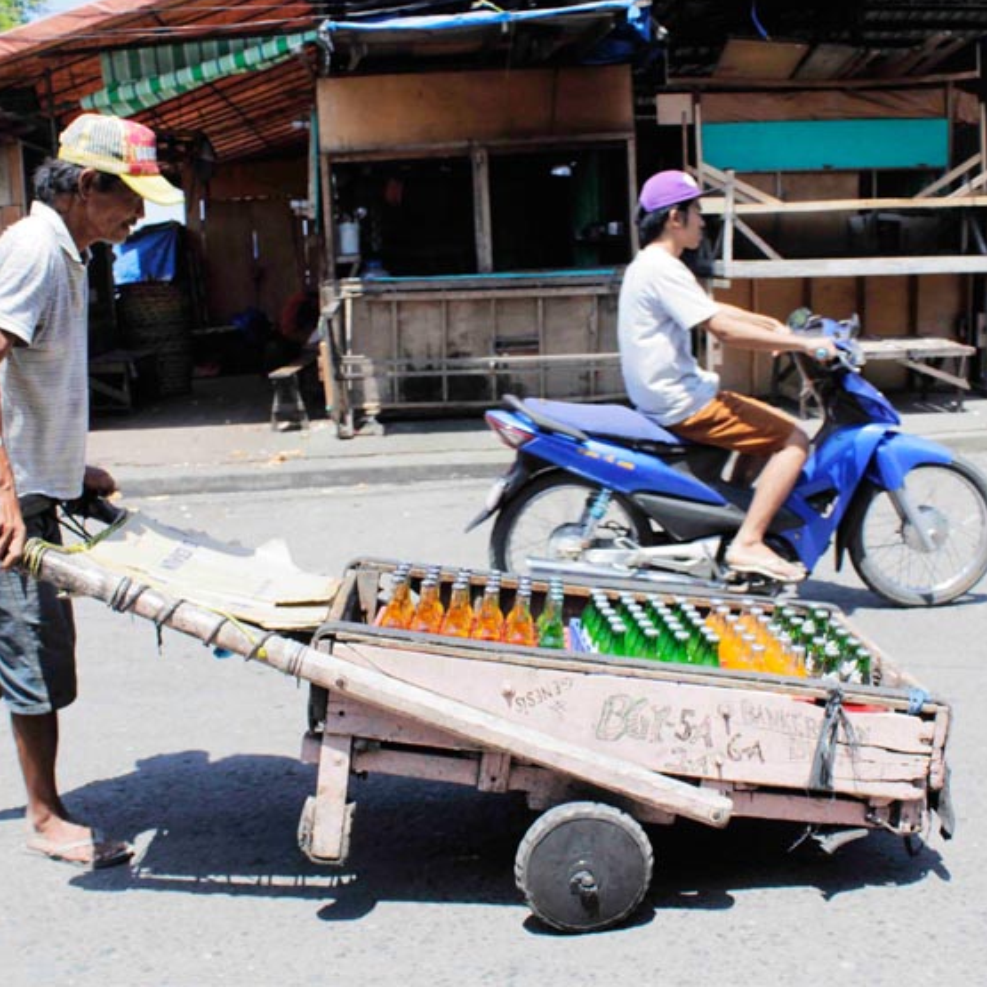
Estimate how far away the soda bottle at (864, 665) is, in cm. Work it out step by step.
Edge pixels: (863, 641), (865, 684)
Physical span ≈ 11.8 cm
Span in the image = √((865 − 863)² + (684 − 641)²) = 43 px
Focal length ≈ 1300 px
Depth = focal length × physical span / span in the image = 1300 × 11.8 / 43 = 356.7 cm
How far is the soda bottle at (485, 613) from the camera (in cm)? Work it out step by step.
Edge pixels: (493, 578), (486, 640)
Physical span ≈ 17.8 cm
Span in the image = √((493 − 486)² + (640 − 578)²) = 62 px
Depth = focal length × physical span / span in the image = 1300 × 17.8 / 62 = 373.2 cm
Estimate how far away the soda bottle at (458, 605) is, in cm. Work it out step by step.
Edge pixels: (468, 575), (451, 636)
Physical span ≈ 17.8 cm
Span in the image = √((468 − 451)² + (636 − 575)²) = 63 px
Depth = focal length × physical span / span in the image = 1300 × 17.8 / 63 = 367.3 cm
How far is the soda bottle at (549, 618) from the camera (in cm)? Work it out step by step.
Edge pixels: (552, 580), (552, 649)
Physical span ≈ 20.0 cm
Span in the image = 649 − 580 = 69 px
Depth = focal length × physical span / span in the image = 1300 × 20.0 / 69 = 376.8 cm
